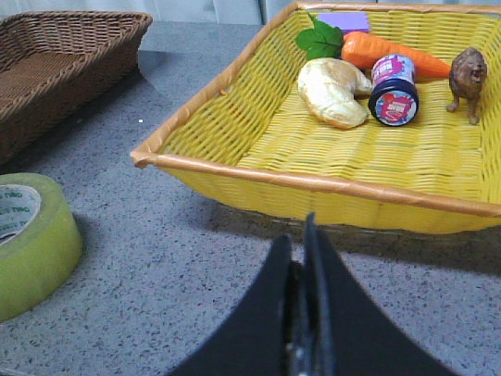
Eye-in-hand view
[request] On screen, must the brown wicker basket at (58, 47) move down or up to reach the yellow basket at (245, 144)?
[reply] Down.
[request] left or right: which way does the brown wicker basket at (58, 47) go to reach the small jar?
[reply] Right.
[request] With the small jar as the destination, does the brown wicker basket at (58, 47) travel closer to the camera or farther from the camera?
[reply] Closer.
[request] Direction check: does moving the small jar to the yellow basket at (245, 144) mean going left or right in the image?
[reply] Left.
